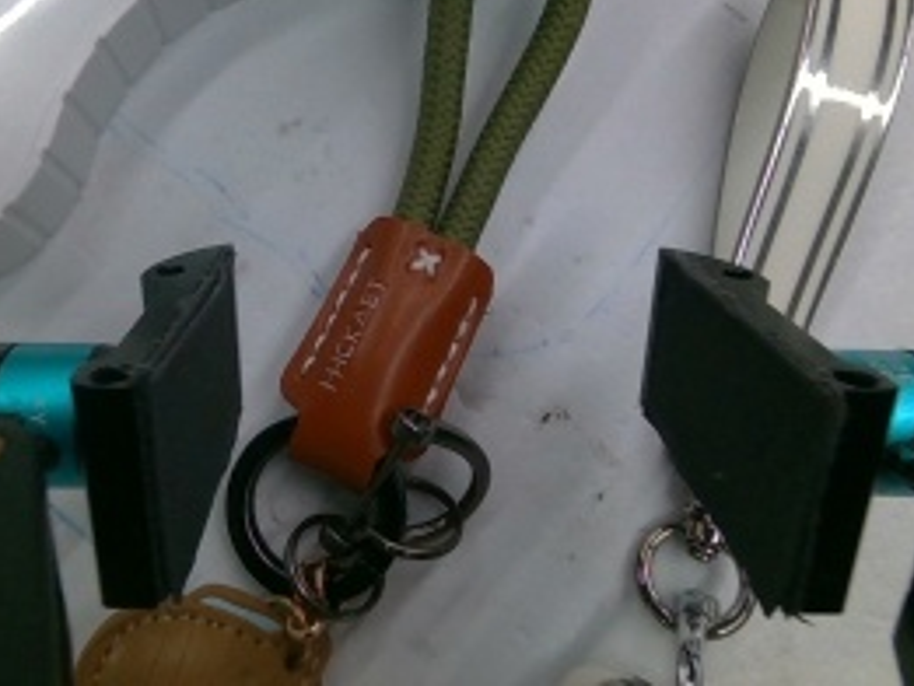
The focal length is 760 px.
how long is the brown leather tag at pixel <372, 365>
38 mm
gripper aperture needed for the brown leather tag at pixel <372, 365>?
22 mm
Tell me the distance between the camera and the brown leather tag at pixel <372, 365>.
109 mm
